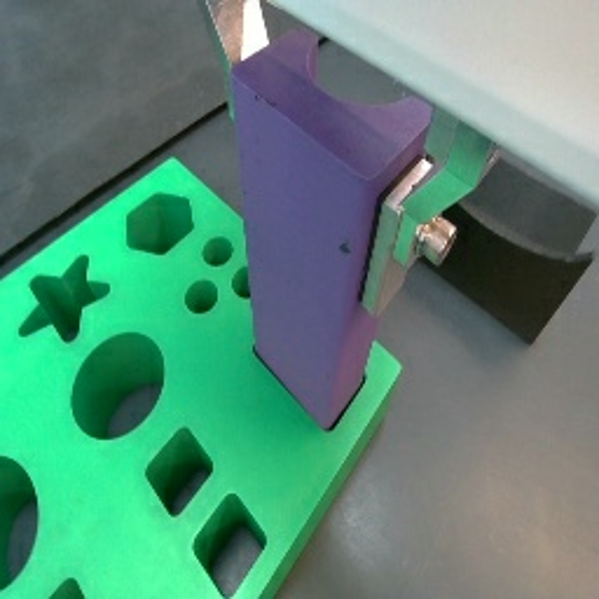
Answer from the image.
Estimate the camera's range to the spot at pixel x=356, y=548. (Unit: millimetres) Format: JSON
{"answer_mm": 211}
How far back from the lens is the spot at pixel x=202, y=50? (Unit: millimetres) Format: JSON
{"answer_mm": 422}
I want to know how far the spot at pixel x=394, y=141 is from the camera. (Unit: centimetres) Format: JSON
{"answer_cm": 10.7}
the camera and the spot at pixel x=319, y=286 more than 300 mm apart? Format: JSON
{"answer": false}
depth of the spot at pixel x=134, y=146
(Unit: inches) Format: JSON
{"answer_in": 15.0}
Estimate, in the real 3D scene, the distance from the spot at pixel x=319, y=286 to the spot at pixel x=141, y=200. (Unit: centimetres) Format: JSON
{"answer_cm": 19.5}
